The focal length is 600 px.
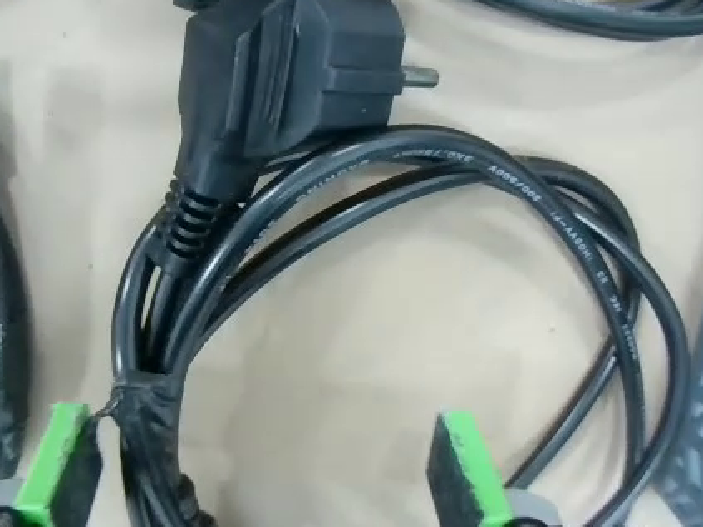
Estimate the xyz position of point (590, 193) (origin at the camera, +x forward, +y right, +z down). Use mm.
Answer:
(153, 64, -19)

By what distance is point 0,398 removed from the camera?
0.136 meters

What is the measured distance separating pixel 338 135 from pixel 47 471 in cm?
8.7

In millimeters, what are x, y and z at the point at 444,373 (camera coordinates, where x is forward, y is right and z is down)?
(169, 26, 31)

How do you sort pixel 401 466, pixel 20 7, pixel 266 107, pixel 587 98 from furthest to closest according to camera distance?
pixel 401 466 > pixel 587 98 > pixel 20 7 > pixel 266 107

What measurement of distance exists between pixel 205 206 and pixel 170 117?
0.040 metres

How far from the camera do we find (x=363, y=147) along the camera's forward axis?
0.116 metres

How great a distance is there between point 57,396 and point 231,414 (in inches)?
1.99

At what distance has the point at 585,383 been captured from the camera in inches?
6.92

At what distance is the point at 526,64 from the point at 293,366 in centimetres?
10.2

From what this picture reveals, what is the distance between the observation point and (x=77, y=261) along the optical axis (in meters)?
0.146

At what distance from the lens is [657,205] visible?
166 millimetres

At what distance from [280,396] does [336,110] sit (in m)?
0.087

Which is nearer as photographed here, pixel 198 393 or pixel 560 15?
pixel 560 15

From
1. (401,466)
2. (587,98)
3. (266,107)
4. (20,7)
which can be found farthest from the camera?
(401,466)

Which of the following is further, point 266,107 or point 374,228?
point 374,228

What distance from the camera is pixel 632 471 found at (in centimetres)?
17.7

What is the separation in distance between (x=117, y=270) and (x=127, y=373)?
0.124 ft

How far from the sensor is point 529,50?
14.8cm

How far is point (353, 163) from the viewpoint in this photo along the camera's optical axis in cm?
11.6

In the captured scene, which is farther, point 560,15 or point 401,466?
point 401,466

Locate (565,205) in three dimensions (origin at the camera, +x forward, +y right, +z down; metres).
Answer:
(0.151, 0.056, -0.015)

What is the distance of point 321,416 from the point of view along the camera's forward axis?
0.168m
